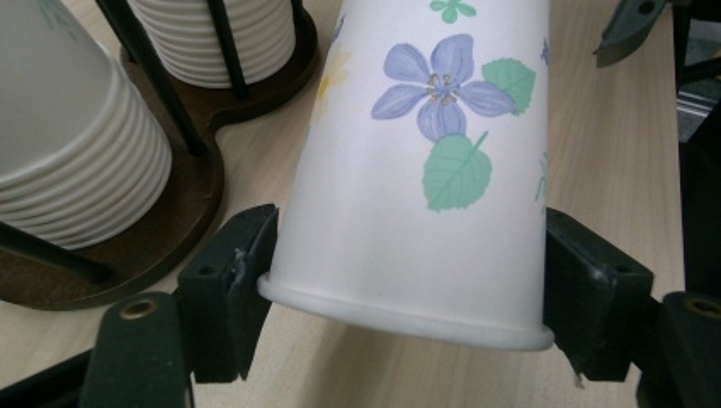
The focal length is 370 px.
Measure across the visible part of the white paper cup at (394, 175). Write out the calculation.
Physical size ≈ 4.7 cm
Opposite edges: (296, 175), (545, 175)
Size in pixels = 545 − 296 = 249 px
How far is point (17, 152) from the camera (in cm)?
10.1
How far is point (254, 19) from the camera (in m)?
0.162
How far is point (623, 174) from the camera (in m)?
0.188
